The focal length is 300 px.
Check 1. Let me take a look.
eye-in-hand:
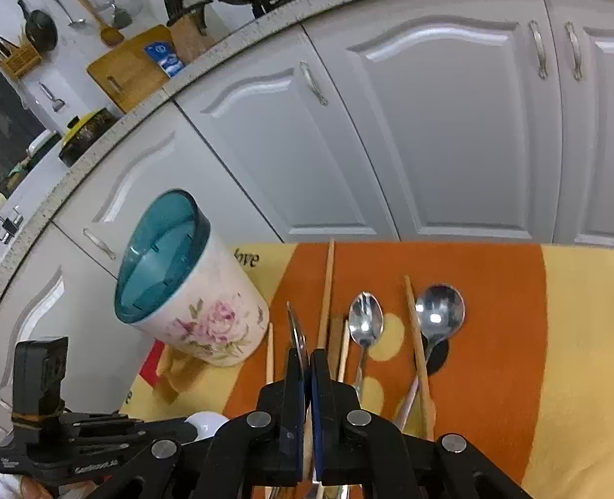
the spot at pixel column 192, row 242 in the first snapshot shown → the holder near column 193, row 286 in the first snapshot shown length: 0.03 m
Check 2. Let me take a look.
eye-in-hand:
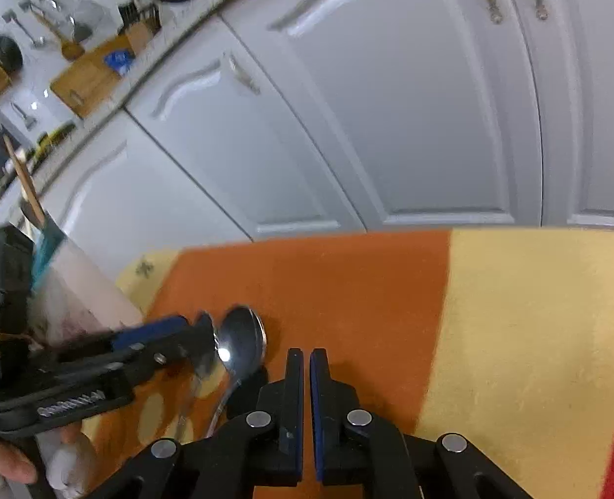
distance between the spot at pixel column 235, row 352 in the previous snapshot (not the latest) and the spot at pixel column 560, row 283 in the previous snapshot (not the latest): 0.29 m
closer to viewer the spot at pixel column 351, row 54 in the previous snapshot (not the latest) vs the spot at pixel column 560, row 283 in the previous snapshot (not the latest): The spot at pixel column 560, row 283 in the previous snapshot (not the latest)
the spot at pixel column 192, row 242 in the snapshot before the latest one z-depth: 0.21 m
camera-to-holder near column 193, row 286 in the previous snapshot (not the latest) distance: 0.21 m
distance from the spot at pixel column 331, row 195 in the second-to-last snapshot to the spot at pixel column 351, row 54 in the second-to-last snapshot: 0.41 m
